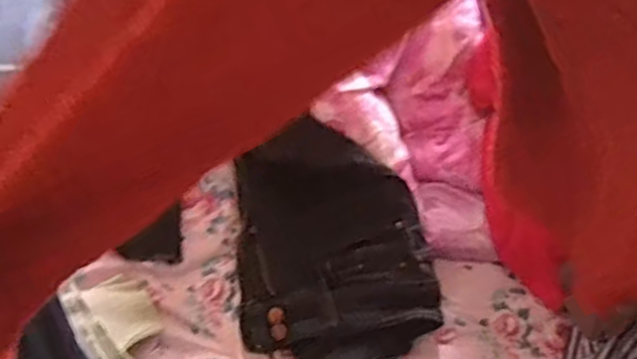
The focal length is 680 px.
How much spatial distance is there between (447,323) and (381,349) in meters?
0.09

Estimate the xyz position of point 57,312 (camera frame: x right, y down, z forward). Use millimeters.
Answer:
(-246, 126, 635)

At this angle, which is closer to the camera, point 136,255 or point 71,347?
point 71,347

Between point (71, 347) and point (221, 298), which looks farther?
point (221, 298)

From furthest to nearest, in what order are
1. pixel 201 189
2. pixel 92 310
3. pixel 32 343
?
1. pixel 201 189
2. pixel 92 310
3. pixel 32 343

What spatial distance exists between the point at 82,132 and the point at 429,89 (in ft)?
1.85

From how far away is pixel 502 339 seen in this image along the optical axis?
2.444ft

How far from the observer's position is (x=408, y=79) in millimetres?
801

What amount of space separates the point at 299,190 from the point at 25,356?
316 millimetres

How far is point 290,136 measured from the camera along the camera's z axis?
735mm

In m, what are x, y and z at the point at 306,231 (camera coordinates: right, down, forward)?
(-0.013, 0.056, 0.730)

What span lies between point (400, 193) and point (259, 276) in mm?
181

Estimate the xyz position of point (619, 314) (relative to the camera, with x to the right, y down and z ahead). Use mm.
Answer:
(297, 134, 663)

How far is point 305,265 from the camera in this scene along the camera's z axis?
2.373ft

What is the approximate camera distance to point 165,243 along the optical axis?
0.77m

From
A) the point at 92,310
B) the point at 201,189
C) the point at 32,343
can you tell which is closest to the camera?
the point at 32,343

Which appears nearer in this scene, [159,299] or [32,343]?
[32,343]

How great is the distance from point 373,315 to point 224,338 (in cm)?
16.5

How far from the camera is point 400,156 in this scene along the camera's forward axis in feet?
2.54

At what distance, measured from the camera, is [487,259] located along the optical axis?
0.77 meters

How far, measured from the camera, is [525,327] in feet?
2.46

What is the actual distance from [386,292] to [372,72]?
0.24m

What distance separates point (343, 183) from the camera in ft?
2.43
